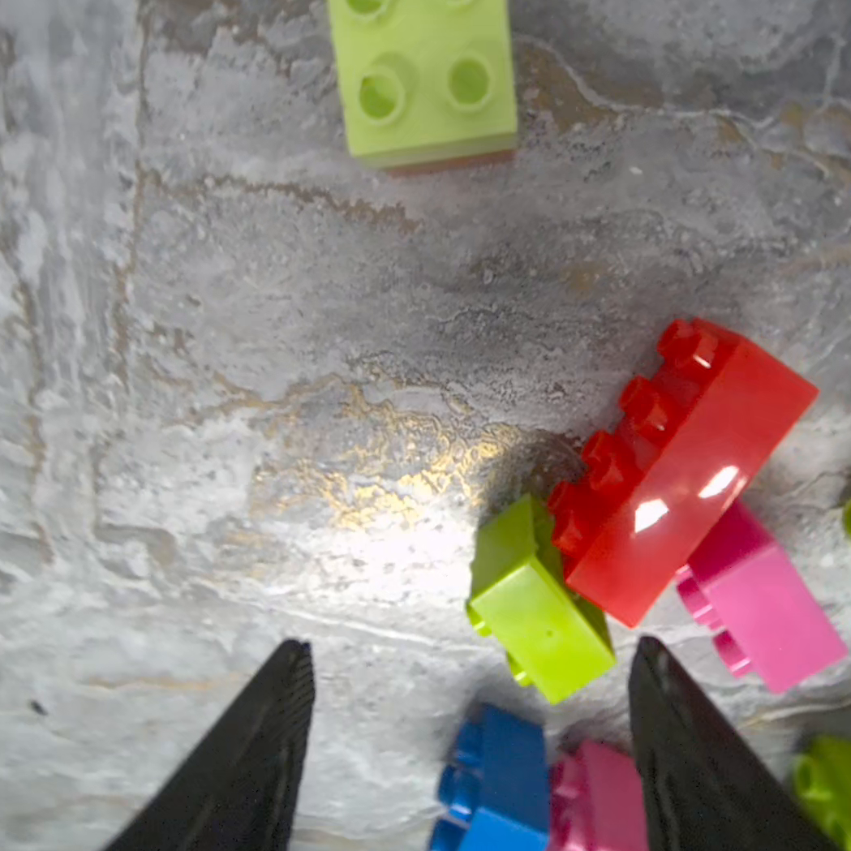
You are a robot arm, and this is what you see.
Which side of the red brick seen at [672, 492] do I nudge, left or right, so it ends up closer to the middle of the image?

Right

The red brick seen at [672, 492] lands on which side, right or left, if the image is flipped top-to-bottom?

Right

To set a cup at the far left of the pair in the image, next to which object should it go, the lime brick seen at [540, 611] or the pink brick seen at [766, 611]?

The lime brick

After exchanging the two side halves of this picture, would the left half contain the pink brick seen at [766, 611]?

Yes

